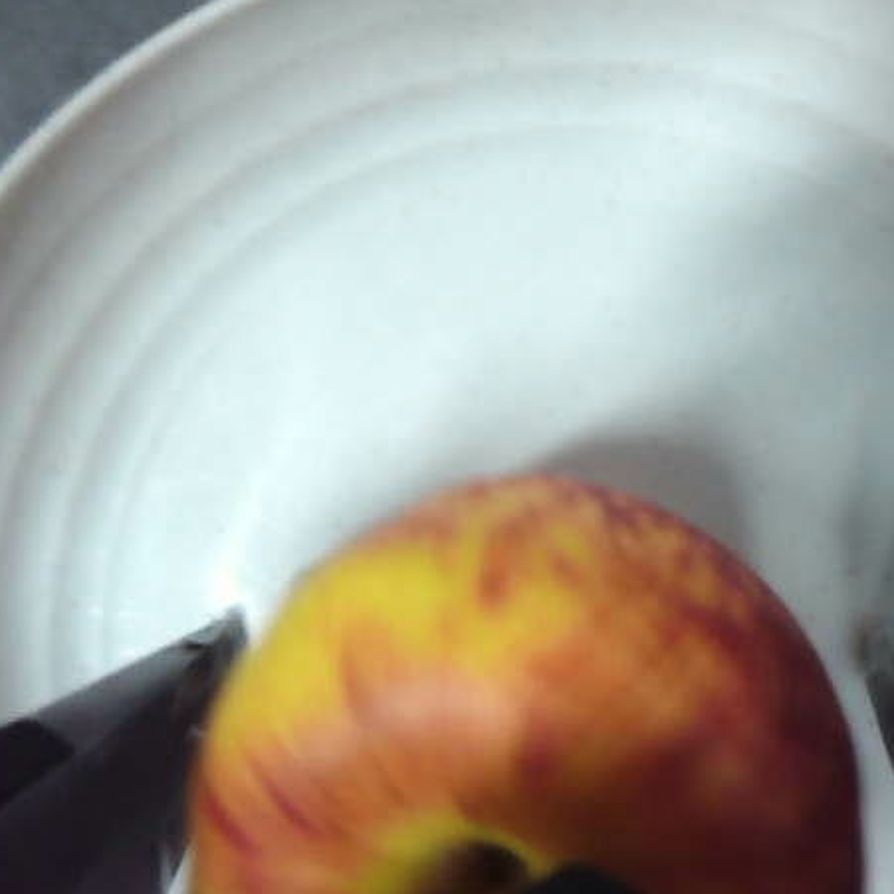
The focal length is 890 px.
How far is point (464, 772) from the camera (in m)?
0.07
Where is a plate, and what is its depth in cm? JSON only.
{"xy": [813, 272], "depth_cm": 12.3}
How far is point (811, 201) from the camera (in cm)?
12.2
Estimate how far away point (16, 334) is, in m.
0.12
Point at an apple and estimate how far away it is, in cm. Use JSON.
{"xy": [536, 678], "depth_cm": 7.1}
